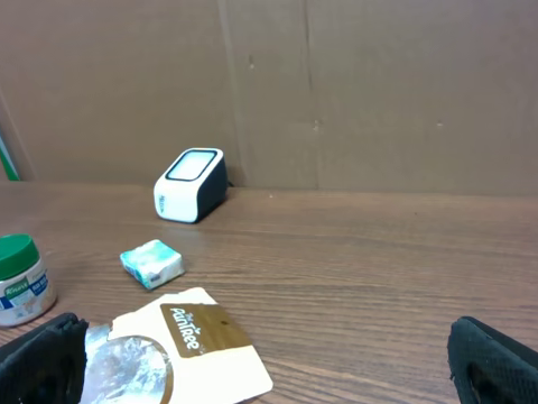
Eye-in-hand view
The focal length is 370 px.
Should a rope on the pale green packet at pixel (150, 262) be pulled rightwards to centre it in the frame?
yes

Right or left: which direction should I push the cream snack packet at pixel (175, 357) to close its gap with the photo's centre line?
right

